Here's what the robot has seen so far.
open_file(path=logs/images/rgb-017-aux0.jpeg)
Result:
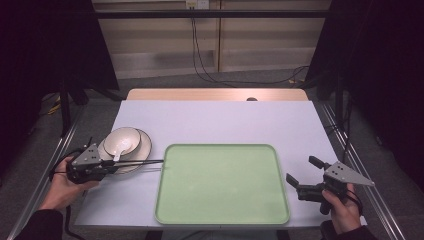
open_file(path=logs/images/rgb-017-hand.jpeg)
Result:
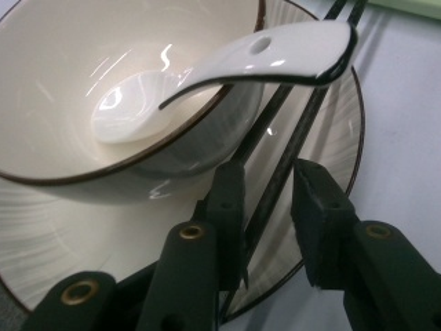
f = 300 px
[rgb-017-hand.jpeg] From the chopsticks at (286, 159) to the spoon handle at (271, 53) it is 72 millimetres.
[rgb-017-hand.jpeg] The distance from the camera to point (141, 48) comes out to 146 millimetres.
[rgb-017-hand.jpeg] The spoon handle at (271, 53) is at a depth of 66 millimetres.
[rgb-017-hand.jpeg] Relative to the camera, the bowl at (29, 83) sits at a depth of 129 millimetres.
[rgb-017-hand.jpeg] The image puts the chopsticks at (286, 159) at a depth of 131 millimetres.
